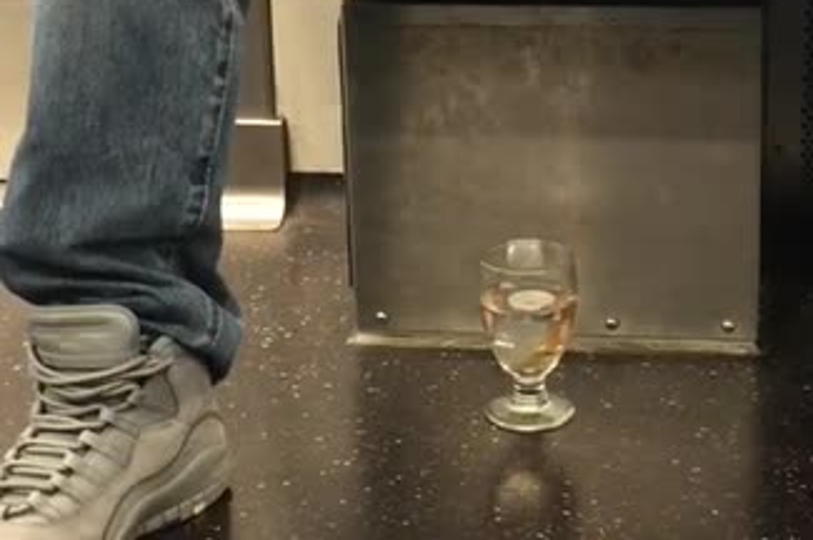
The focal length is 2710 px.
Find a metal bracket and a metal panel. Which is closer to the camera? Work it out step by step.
Metal bracket: at (256, 176), depth ≈ 283.5 cm
Metal panel: at (554, 166), depth ≈ 237.0 cm
Depths: 237.0 < 283.5
Closer to the camera: metal panel
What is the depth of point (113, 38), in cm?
195.5
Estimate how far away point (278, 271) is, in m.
2.618
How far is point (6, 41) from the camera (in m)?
2.849
